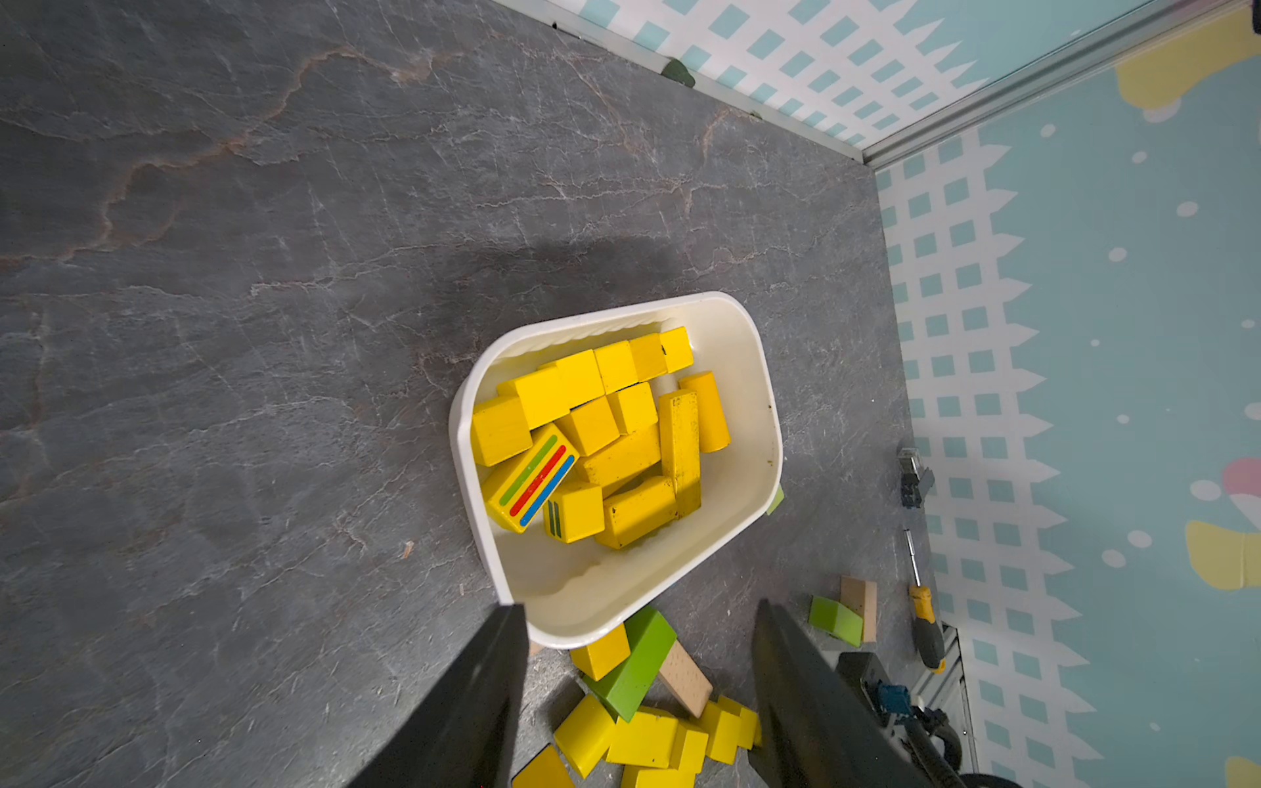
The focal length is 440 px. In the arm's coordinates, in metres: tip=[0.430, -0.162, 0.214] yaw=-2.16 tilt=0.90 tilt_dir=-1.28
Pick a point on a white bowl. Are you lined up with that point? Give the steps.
White bowl: pixel (458, 422)
Spot straight below the gripper: (415, 531)
Offset right in the picture: about 0.001 m
Offset up in the picture: about 0.052 m
Picture right, in the arm's axes = (cos(yaw), sin(yaw)) = (cos(-2.16), sin(-2.16)) = (-0.556, -0.831)
Picture up, in the arm's axes = (-sin(yaw), cos(yaw)) = (0.831, -0.556)
Move = offset right * picture right + offset up * picture up = 0.001 * (-0.556, -0.831) + 0.052 * (0.831, -0.556) = (0.043, -0.030) m
Target = tip + move = (0.430, -0.162) + (0.043, -0.030) = (0.473, -0.192) m
Distance to move = sqrt(0.043^2 + (-0.030)^2) = 0.052 m
Lined up (within 0.02 m)? 0.052 >= 0.02, so no
